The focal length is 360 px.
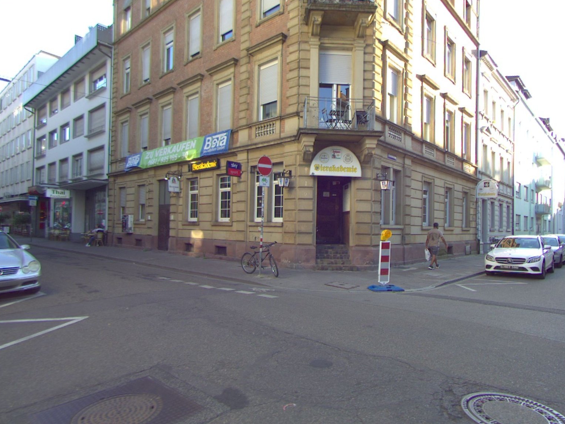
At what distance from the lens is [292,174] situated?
12.7 meters

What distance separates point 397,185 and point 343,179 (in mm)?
2583

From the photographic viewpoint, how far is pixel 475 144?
2254cm

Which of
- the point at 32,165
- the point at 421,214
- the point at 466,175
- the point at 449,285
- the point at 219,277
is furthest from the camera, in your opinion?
the point at 32,165

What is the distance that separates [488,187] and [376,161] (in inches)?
475

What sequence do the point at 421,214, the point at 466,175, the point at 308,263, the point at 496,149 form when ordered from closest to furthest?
the point at 308,263 < the point at 421,214 < the point at 466,175 < the point at 496,149

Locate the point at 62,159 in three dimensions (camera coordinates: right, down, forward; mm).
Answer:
(-18226, -4195, 30794)

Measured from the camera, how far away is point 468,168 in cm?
2170

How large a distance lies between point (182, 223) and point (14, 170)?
115ft

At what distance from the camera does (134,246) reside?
20.9 m

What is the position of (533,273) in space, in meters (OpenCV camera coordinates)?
(8.71, 2.05, 12.32)

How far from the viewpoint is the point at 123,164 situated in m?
21.8

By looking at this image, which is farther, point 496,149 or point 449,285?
point 496,149

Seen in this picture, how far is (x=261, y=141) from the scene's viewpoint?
13.6 m

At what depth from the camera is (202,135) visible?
54.4ft

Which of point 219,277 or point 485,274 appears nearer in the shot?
point 219,277

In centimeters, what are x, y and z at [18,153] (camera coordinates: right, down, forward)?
(-2876, -617, 4054)

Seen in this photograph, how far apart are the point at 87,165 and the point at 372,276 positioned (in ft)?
77.7

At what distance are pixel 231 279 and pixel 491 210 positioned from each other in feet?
74.1

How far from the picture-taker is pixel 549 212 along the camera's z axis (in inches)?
1852

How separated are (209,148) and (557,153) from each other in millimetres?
58542

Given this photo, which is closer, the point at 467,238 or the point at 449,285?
the point at 449,285

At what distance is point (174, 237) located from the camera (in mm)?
17903
